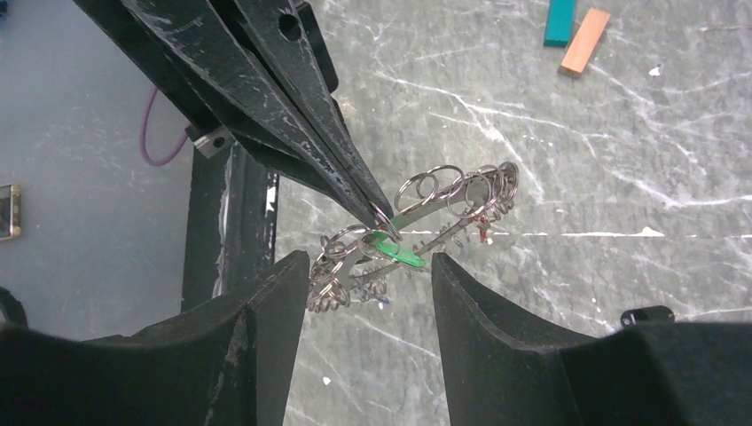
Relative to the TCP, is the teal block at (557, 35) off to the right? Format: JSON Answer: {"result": true}
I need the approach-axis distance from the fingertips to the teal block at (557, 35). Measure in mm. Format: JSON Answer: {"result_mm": 348}
